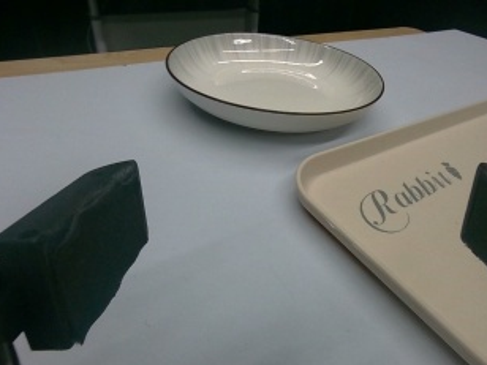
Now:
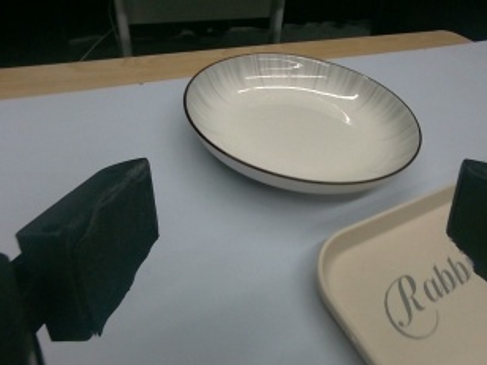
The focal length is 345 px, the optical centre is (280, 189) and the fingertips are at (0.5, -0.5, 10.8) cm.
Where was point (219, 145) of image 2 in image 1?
[201, 91]
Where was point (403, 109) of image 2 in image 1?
[368, 69]
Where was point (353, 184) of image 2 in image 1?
[326, 114]
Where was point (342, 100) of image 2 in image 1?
[313, 68]
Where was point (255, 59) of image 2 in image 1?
[229, 37]
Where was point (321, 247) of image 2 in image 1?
[299, 164]
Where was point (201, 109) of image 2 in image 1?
[183, 75]
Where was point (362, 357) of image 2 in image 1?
[341, 242]
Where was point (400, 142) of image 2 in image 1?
[368, 93]
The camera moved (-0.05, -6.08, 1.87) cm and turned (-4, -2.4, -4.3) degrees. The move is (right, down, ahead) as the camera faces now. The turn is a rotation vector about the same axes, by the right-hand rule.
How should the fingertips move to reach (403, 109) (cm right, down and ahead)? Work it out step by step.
In image 1: (368, 69)
Lens distortion: small
Without the rotation = (368, 69) rotated by (4, 2.4, 4.3) degrees = (396, 47)
Parallax in y = 47 - 109 = -62 px
Pixels from centre = 47 - 189 = -142 px
Depth = (focal length * move down - pixels from centre * move ahead) / parallax = (345 * (-6.08) - (-142) * 1.87) / (-62) = (-2097.6 - (-265.54)) / (-62) = -1832.06 / (-62) = 29.5 cm
Right of the camera ≈ 10.7 cm
Down from the camera ≈ -6.9 cm
Offset = (right, down, depth) - fingertips = (10.7, -6.9, 29.5) - (0.5, -0.5, 10.8) = (10.2, -6.4, 18.7) cm
Is that point where the fingertips would close? no
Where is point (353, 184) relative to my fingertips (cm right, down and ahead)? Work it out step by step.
In image 1: (326, 114)
Lens distortion: small
Without the rotation = (326, 114) rotated by (4, 2.4, 4.3) degrees = (348, 92)
Parallax in y = 92 - 184 = -92 px
Pixels from centre = 92 - 189 = -97 px
Depth = (focal length * move down - pixels from centre * move ahead) / parallax = (345 * (-6.08) - (-97) * 1.87) / (-92) = (-2097.6 - (-181.39)) / (-92) = -1916.21 / (-92) = 20.8 cm
Right of the camera = (x - centre x) * depth / focal length = (353 - 280) * 20.8 / 345 = 4.4 cm
Down from the camera = (y - centre y) * depth / focal length = (184 - 189) * 20.8 / 345 = -0.3 cm
Offset = (right, down, depth) - fingertips = (4.4, -0.3, 20.8) - (0.5, -0.5, 10.8) = (3.9, 0.2, 10.0) cm
Is that point where the fingertips would close? no
